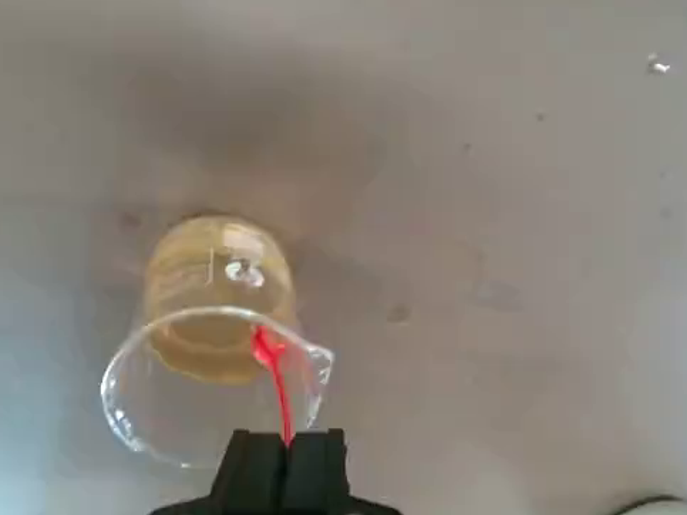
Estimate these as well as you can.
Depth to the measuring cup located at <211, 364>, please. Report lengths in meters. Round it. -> 0.25 metres.
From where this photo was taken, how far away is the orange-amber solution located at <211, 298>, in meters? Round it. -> 0.19 metres.
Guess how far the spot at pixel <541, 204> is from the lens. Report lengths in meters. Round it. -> 0.29 metres.
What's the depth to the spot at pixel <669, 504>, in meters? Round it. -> 0.41 metres.
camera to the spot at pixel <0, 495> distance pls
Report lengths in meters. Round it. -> 0.32 metres.
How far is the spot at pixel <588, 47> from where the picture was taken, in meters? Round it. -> 0.26 metres.
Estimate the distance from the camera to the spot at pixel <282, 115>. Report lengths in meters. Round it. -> 0.25 metres.
